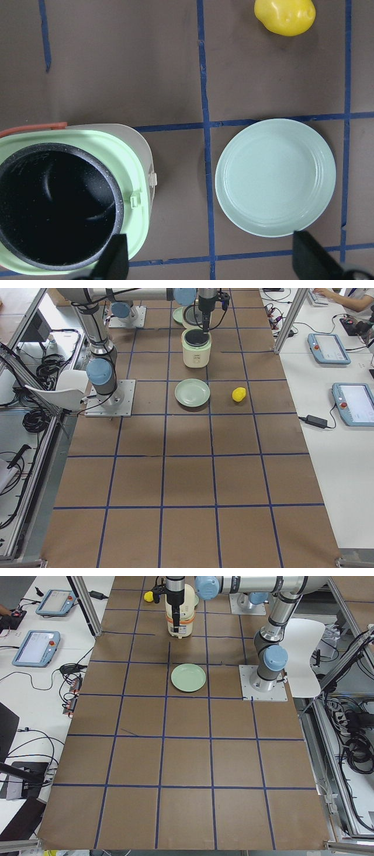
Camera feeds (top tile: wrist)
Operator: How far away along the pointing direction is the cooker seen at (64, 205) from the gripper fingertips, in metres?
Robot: 0.221 m
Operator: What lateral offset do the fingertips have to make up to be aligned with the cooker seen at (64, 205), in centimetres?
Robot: left by 18.9 cm
